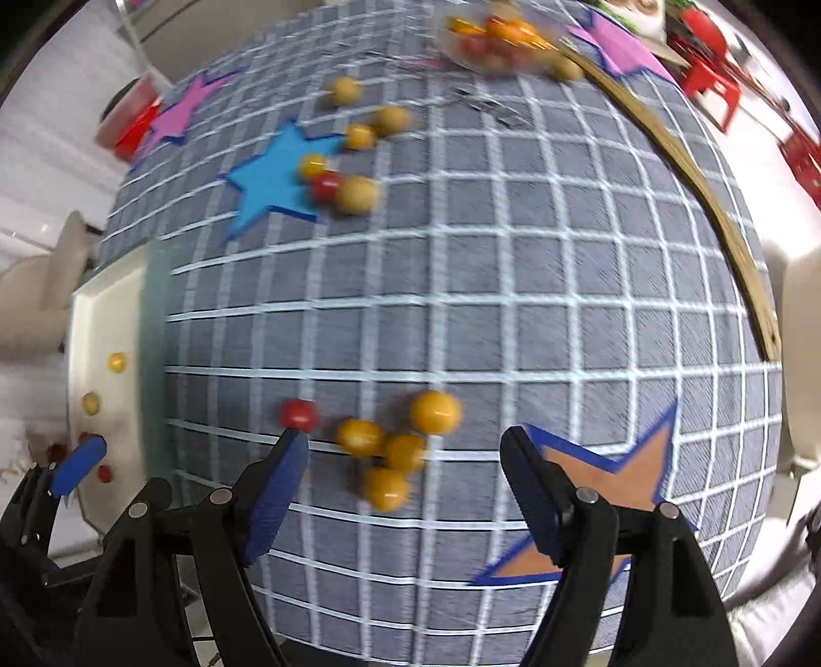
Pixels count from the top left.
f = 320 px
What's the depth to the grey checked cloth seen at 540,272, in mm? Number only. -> 166
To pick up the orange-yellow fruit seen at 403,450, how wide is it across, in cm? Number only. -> 2.0
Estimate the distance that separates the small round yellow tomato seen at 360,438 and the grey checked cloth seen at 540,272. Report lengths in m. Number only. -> 0.135
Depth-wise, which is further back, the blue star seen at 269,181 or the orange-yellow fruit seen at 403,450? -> blue star
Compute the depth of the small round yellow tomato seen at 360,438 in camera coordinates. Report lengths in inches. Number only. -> 6.1
